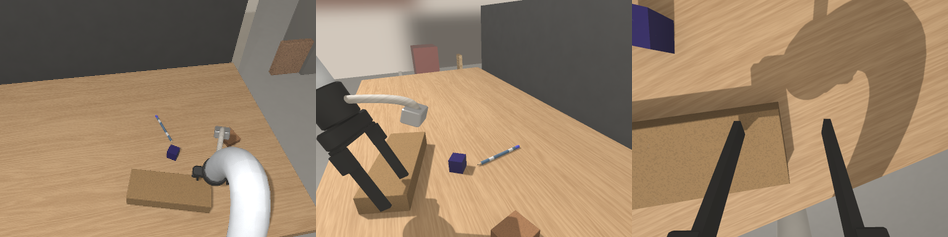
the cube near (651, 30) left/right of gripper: left
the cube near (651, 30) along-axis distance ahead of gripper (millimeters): 55
